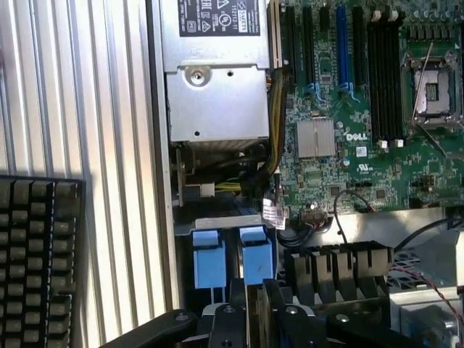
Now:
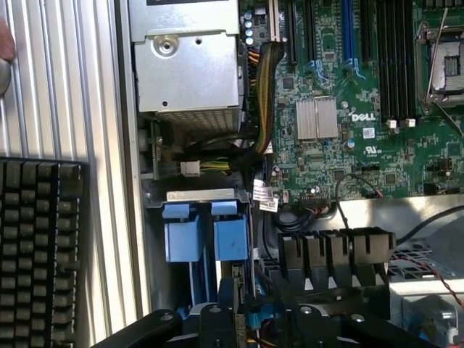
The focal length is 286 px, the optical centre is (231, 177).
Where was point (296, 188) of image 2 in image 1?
[296, 203]
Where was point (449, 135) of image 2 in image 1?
[430, 154]
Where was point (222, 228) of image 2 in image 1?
[250, 253]
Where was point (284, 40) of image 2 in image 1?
[286, 62]
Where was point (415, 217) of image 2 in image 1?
[403, 230]
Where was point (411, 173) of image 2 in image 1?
[398, 189]
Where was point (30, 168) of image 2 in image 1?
[22, 187]
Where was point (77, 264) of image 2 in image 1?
[72, 287]
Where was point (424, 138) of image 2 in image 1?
[409, 156]
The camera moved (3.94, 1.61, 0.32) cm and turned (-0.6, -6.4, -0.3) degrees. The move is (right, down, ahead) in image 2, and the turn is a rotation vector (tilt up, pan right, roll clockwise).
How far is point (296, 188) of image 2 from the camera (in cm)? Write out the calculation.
In image 1: (296, 203)
Lens distortion: small
Without the rotation = (296, 203) rotated by (0.6, 6.4, 0.3) degrees = (330, 201)
Disparity in x = 330 - 296 = 34 px
Pixels from centre = 330 - 231 = 99 px
Depth = (focal length * move right - pixels from centre * move ahead) / disparity = (286 * 3.94 - 99 * 0.32) / 34 = (1126.84 - 31.68) / 34 = 1095.16 / 34 = 32.2 cm
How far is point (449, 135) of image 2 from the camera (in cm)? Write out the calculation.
In image 1: (430, 154)
Lens distortion: small
Without the rotation = (430, 154) rotated by (0.6, 6.4, 0.3) degrees = (482, 150)
Disparity in x = 482 - 449 = 33 px
Pixels from centre = 482 - 231 = 251 px
Depth = (focal length * move right - pixels from centre * move ahead) / disparity = (286 * 3.94 - 251 * 0.32) / 33 = (1126.84 - 80.32) / 33 = 1046.52 / 33 = 31.7 cm
